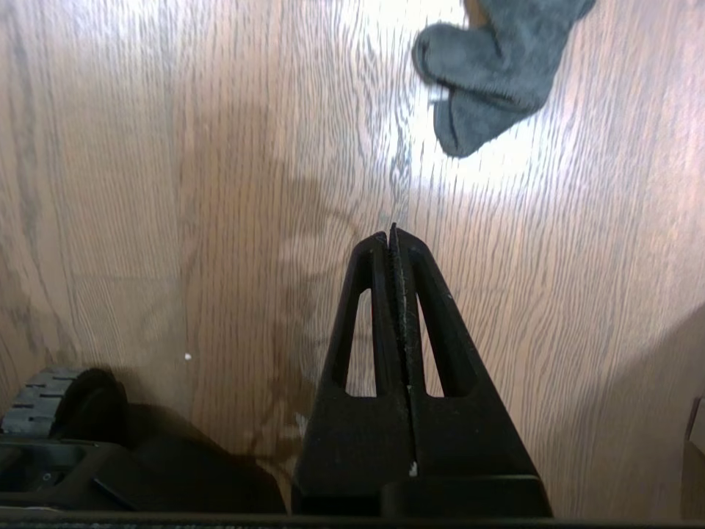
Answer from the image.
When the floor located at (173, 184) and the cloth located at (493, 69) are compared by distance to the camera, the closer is the cloth.
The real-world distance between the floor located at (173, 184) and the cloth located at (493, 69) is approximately 34.7 cm.
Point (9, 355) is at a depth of 57.0 cm.
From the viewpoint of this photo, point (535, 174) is 50.7 cm away.
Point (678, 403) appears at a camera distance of 57.5 cm.
